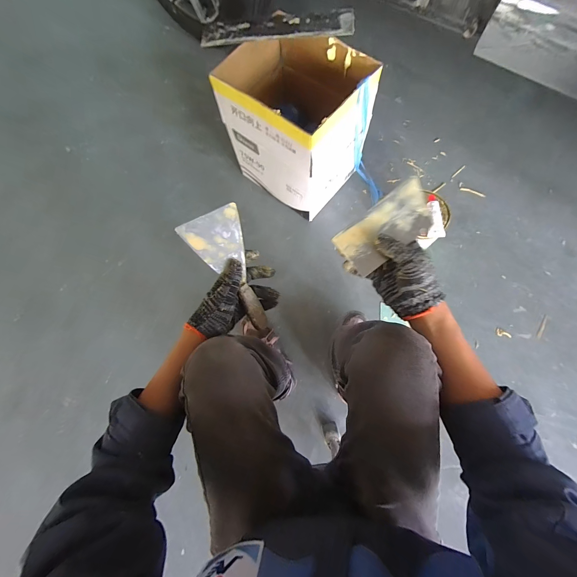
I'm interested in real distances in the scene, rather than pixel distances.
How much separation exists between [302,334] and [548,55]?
34.84 inches

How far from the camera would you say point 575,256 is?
84.2 centimetres

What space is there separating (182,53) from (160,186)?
2.003 feet

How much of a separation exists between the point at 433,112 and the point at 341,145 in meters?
0.582

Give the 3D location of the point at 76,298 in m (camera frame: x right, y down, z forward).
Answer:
(-0.852, 0.042, 1.044)

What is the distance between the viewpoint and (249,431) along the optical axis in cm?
33.9

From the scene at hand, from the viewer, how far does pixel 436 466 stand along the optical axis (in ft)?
1.126

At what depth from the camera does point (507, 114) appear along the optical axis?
0.983 m

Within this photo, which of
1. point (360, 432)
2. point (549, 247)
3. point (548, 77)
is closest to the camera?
point (360, 432)

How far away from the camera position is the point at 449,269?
0.861 meters

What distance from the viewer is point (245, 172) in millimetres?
963

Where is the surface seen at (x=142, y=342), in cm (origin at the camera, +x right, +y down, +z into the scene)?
(-49.4, 18.4, 88.2)

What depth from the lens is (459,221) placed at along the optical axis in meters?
0.905

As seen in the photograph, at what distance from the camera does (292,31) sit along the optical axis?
66.8 centimetres

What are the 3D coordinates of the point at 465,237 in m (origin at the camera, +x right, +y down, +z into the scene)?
(0.600, -0.171, 0.888)

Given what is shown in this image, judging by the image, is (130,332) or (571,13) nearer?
(571,13)

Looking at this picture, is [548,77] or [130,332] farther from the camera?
[130,332]

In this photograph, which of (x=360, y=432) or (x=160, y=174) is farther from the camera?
(x=160, y=174)

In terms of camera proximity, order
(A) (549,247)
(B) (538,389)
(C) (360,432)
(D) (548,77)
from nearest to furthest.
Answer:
(C) (360,432) < (D) (548,77) < (B) (538,389) < (A) (549,247)

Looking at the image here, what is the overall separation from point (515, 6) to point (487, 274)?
64.3cm

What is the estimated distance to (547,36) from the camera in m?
0.552

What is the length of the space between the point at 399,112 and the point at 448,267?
2.198 feet

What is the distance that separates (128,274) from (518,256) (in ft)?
4.708
